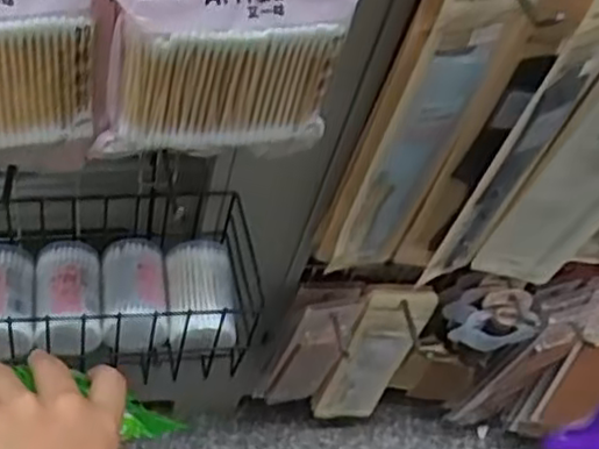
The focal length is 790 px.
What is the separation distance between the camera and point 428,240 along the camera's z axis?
2.307 ft

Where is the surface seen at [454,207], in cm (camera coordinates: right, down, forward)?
(12.1, -1.2, 68.2)

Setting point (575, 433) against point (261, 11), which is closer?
point (261, 11)

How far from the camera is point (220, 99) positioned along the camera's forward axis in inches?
16.69

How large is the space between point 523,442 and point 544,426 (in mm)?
67

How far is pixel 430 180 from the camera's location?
64.6 cm

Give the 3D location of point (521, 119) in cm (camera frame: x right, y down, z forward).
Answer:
(14.7, -7.0, 59.2)

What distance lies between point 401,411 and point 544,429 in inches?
6.04

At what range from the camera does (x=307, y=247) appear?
2.334 feet

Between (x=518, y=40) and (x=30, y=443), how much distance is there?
0.409 meters

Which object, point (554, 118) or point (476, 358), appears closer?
point (554, 118)

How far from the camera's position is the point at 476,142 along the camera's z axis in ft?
2.079

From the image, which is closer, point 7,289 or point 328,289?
point 7,289

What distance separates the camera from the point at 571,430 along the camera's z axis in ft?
3.085

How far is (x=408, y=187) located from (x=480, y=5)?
6.33 inches

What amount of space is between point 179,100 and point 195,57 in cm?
2.7

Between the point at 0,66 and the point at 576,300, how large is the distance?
0.613 m

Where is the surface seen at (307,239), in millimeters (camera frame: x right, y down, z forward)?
(5, 13, 705)

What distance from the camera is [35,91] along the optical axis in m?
0.390

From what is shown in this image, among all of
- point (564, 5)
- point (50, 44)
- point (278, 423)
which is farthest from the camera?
point (278, 423)

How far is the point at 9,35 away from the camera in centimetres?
36.2

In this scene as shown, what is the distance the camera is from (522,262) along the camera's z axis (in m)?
0.721

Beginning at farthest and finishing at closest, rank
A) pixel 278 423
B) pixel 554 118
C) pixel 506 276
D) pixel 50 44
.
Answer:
pixel 278 423
pixel 506 276
pixel 554 118
pixel 50 44
